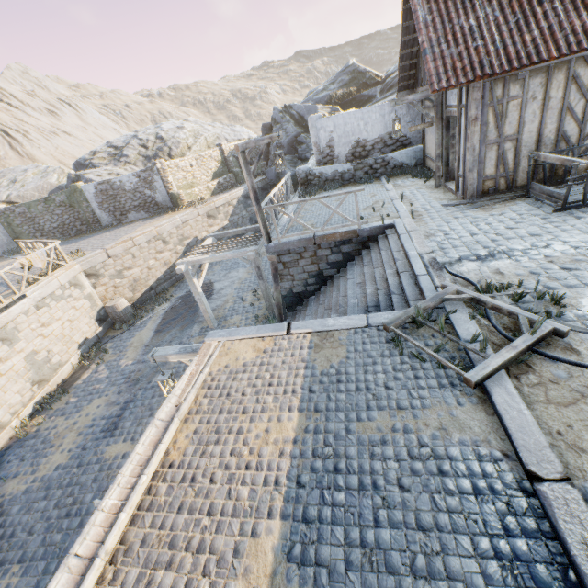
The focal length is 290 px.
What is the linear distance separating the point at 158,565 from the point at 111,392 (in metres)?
9.19

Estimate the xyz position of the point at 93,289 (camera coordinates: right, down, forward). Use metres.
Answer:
(-9.80, -0.20, 14.35)

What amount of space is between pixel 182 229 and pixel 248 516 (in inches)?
685

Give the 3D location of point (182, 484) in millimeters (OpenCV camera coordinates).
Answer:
(-1253, 2139, 3299)

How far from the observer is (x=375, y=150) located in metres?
13.8

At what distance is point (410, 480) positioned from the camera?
2785 mm

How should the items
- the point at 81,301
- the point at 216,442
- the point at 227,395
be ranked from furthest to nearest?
the point at 81,301, the point at 227,395, the point at 216,442

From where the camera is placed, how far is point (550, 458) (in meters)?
2.59

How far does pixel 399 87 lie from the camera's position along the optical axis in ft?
38.4

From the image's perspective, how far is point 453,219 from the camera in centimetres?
771

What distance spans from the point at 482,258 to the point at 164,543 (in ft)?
21.4

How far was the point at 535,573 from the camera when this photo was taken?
2.10m

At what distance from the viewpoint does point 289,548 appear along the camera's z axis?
256cm

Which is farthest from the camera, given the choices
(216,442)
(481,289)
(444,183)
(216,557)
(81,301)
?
(81,301)

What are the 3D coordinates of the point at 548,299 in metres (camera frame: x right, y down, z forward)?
(3.77, 0.09, 4.34)

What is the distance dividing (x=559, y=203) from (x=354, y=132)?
9495 millimetres

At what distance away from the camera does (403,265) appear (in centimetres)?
661

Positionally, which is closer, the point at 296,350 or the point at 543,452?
the point at 543,452

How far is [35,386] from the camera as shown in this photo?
10672mm

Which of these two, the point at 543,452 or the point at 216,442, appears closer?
the point at 543,452

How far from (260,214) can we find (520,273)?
6682 millimetres

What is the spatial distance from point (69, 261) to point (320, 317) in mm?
12524
